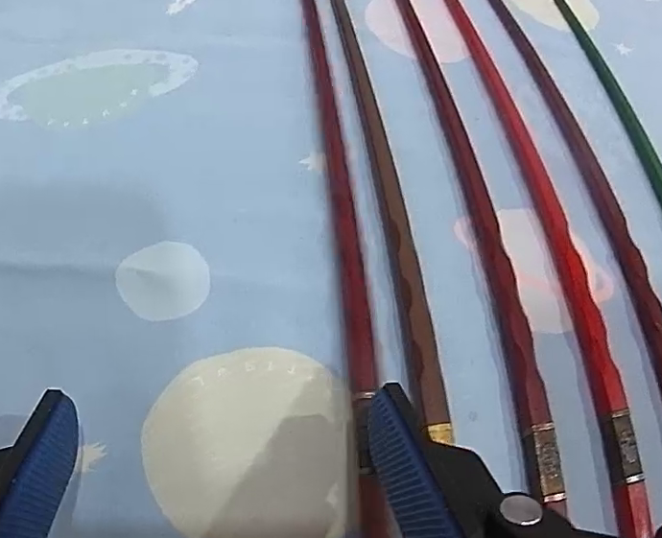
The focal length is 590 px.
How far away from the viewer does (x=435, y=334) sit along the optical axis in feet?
0.502

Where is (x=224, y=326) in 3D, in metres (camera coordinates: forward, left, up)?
(0.146, 0.027, -0.015)

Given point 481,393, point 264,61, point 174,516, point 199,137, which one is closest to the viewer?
point 174,516

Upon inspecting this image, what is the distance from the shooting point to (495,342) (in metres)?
0.155

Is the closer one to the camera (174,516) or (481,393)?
(174,516)

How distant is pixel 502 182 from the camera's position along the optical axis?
0.184 metres

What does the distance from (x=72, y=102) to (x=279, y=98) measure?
70 millimetres

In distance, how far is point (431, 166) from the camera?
0.600 ft

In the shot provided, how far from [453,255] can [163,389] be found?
8.7 cm

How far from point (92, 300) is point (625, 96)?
21.5 cm

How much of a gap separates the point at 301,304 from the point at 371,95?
82 mm

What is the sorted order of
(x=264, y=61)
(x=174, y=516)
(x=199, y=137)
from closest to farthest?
(x=174, y=516)
(x=199, y=137)
(x=264, y=61)

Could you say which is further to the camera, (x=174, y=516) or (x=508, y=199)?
(x=508, y=199)

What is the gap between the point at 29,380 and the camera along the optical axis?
13.1 cm

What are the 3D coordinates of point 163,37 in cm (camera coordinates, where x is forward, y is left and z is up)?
(19.9, 6.0, 8.6)

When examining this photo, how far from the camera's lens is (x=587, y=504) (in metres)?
0.135

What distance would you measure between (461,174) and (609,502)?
0.107 m

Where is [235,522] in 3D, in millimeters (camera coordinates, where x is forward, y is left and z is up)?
(123, 19, -57)

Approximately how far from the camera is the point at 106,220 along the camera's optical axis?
15.7cm

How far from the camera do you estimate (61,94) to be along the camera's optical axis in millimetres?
179

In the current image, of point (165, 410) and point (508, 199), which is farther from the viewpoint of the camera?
point (508, 199)

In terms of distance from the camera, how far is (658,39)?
251mm

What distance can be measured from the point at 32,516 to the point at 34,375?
0.055 meters
